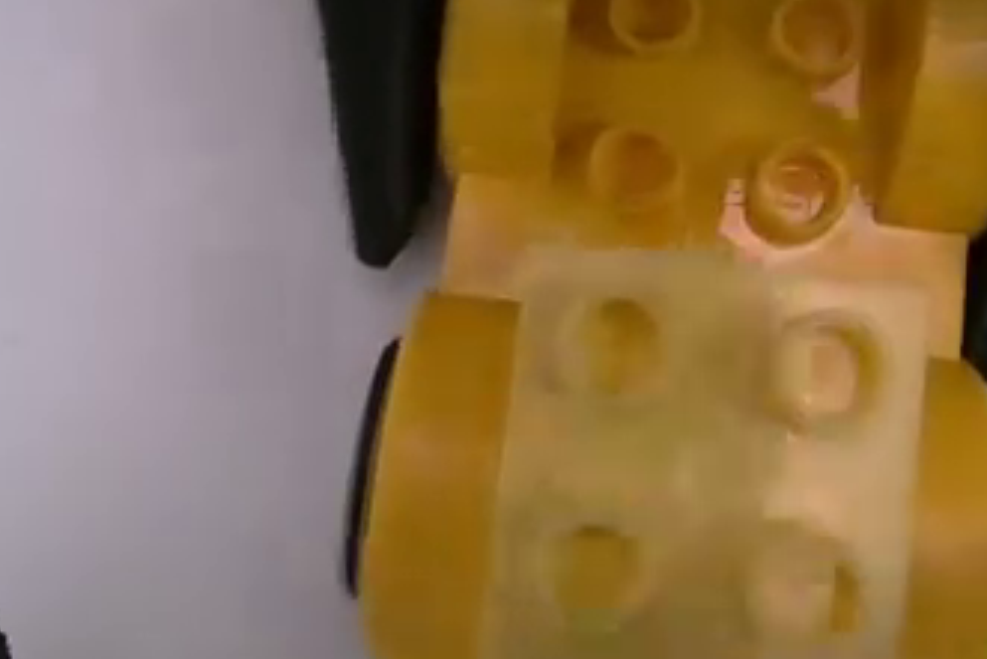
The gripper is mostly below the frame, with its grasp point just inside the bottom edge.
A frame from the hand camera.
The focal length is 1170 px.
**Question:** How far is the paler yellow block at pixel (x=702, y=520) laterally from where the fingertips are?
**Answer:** Right: 1.2 cm

